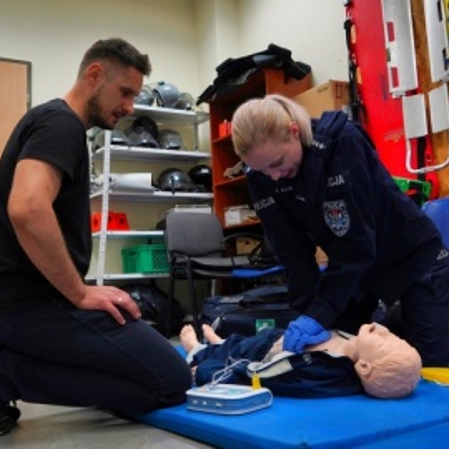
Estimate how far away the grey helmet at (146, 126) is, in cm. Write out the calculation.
Edges: (132, 121), (158, 131)
Physical size ≈ 25.3 cm
Size in the image = √((158 − 132)² + (131 − 121)²) = 28 px
Focal length ≈ 550 px
Depth = focal length × physical size / size in the image = 550 × 25.3 / 28 = 497.0 cm
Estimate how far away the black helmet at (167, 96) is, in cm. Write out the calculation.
Edges: (154, 93), (180, 93)
Physical size ≈ 23.7 cm
Size in the image = 180 − 154 = 26 px
Depth = focal length × physical size / size in the image = 550 × 23.7 / 26 = 501.3 cm
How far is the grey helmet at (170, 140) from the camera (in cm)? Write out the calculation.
Edges: (158, 139), (182, 139)
Physical size ≈ 21.5 cm
Size in the image = 182 − 158 = 24 px
Depth = focal length × physical size / size in the image = 550 × 21.5 / 24 = 492.7 cm
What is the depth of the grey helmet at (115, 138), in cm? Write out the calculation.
Edges: (89, 140), (126, 135)
Physical size ≈ 31.1 cm
Size in the image = √((126 − 89)² + (140 − 135)²) = 37 px
Depth = focal length × physical size / size in the image = 550 × 31.1 / 37 = 462.3 cm
